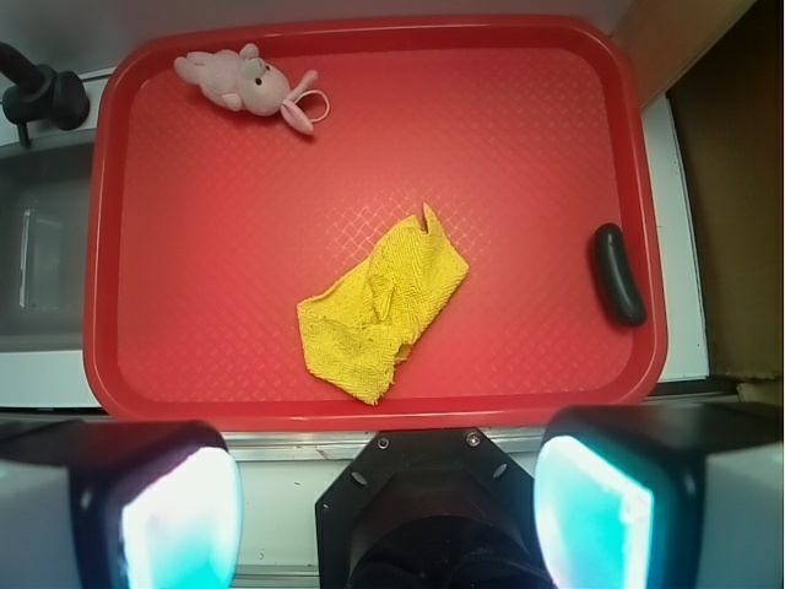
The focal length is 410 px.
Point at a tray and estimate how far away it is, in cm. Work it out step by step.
Position in the image: (185, 308)
Edge pixels: (90, 232), (653, 216)
Apparent size = sqrt((653 - 90)**2 + (232 - 216)**2) = 563 px
Physical size ~ 40.7 cm
Distance from the camera = focal length * physical size / apparent size = 410 * 40.7 / 563 = 29.6 cm
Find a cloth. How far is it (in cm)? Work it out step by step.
Position in the image: (377, 308)
Edge pixels: (313, 374), (459, 253)
Apparent size = sqrt((459 - 313)**2 + (374 - 253)**2) = 190 px
Physical size ~ 13.1 cm
Distance from the camera = focal length * physical size / apparent size = 410 * 13.1 / 190 = 28.3 cm
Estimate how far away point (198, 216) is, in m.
0.300
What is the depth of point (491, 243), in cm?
29.2
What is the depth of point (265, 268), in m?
0.295
